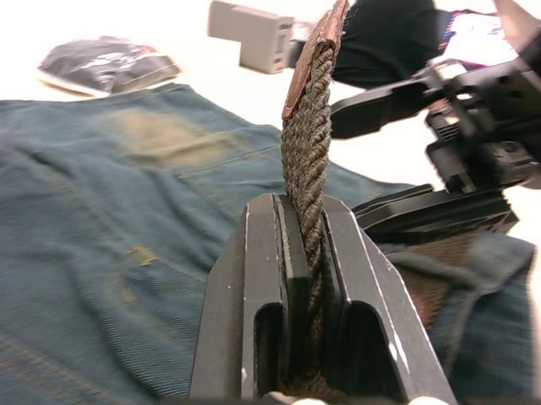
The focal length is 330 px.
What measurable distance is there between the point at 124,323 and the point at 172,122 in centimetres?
31.0

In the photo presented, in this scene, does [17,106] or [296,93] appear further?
[17,106]

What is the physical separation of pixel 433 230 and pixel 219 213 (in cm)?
17.2

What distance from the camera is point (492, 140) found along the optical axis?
148 mm

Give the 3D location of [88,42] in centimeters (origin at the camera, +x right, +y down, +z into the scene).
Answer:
(-29.8, -26.0, 54.8)

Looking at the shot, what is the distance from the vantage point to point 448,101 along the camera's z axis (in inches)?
6.53

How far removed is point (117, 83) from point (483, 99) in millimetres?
489

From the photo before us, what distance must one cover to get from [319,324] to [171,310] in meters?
0.145

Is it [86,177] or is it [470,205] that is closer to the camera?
[470,205]

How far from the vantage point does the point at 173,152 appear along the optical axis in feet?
1.180

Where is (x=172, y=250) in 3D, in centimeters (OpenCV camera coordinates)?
(-6.7, 3.4, 23.3)

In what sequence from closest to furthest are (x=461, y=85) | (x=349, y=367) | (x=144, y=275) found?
(x=349, y=367), (x=461, y=85), (x=144, y=275)

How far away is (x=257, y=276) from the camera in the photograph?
0.060 meters

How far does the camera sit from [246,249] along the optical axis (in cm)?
6.5

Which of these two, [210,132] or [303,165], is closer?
[303,165]

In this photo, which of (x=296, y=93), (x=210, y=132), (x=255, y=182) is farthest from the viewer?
(x=210, y=132)

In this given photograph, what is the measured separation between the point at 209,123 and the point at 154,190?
18.3 cm

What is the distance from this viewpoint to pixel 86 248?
21.8 centimetres

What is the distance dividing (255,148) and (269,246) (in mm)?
340

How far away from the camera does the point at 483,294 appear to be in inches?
7.14

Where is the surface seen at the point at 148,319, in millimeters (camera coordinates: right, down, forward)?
(-66, 65, 182)

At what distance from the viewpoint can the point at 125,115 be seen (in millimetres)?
433

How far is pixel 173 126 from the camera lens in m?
0.427
